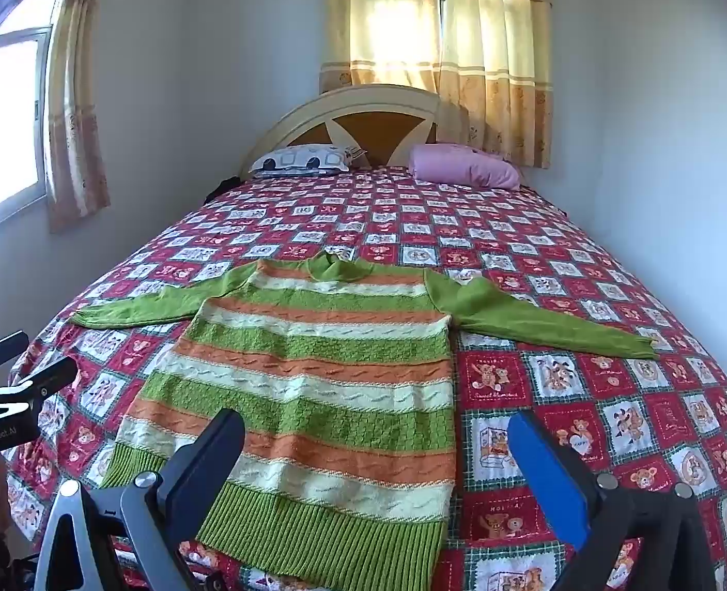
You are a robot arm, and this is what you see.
Prompt: In this picture, how far from the camera is pixel (x=263, y=511)?
[A] 0.16m
[B] 0.08m
[C] 0.24m
[D] 0.11m
Response: [C]

Prompt: quick q: pixel (x=641, y=253) farther from cam than pixel (x=191, y=416)?
[A] No
[B] Yes
Response: [B]

Prompt: Which is more close to camera, pixel (x=442, y=409) or pixel (x=278, y=78)?
[A] pixel (x=442, y=409)
[B] pixel (x=278, y=78)
Response: [A]

Prompt: is pixel (x=372, y=115) further away than 4m from cam
[A] Yes
[B] No
Response: [B]

